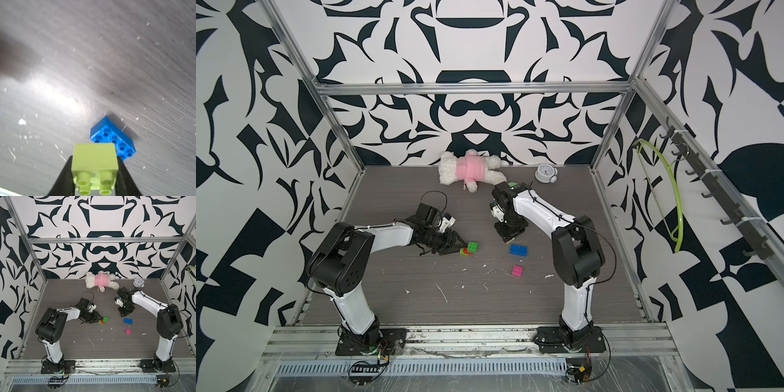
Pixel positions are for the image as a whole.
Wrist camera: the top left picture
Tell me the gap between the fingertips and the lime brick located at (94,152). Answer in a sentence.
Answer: Right now, the lime brick located at (94,152) is 0.015 m from the gripper tips.
